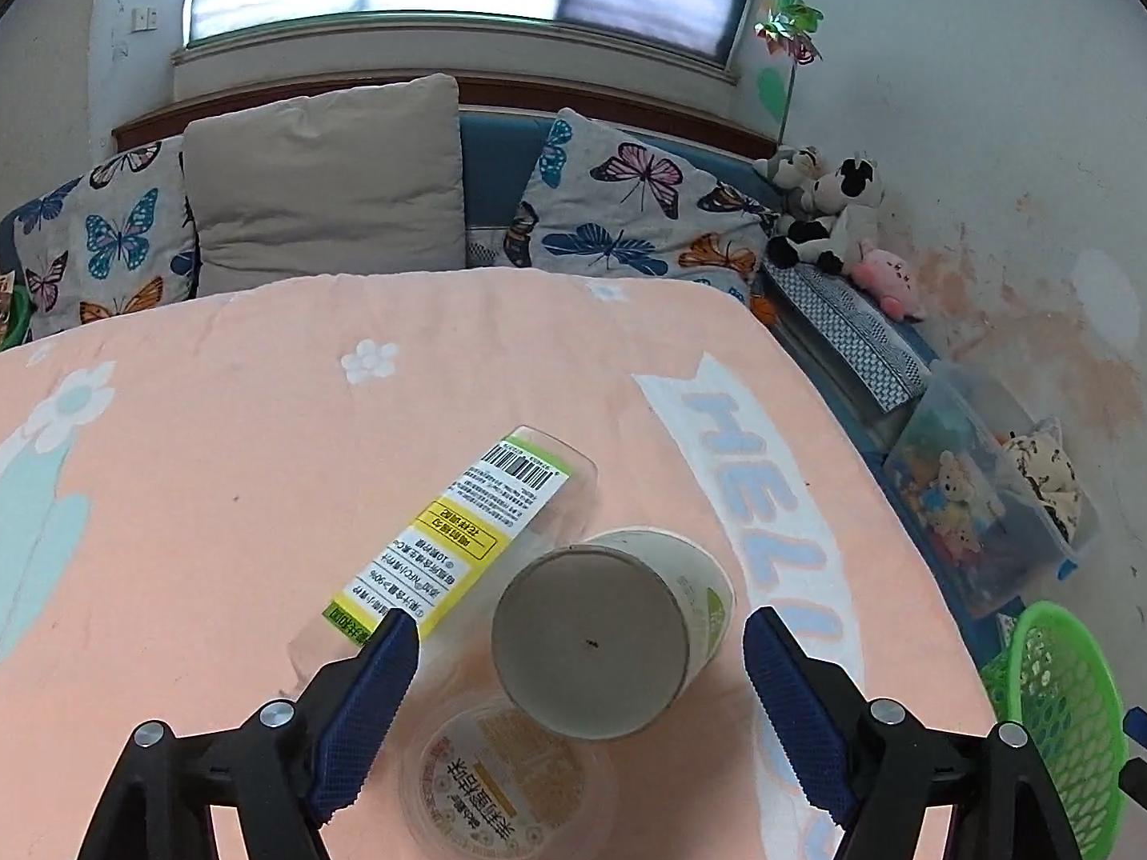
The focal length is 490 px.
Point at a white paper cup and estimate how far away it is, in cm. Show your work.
Pixel: (607, 627)
Opposite edges: (533, 562), (684, 689)
Apparent size = sqrt((684 - 533)^2 + (689 - 562)^2) = 197 px
Actual size: about 4.9 cm
Distance = focal length * actual size / apparent size = 490 * 4.9 / 197 = 12.2 cm
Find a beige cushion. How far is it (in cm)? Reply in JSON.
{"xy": [349, 180], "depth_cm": 72.9}
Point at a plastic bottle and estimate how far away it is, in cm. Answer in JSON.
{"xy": [527, 501], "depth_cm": 18.2}
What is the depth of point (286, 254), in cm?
77.0
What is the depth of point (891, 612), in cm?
24.8
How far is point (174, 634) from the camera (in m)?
0.159
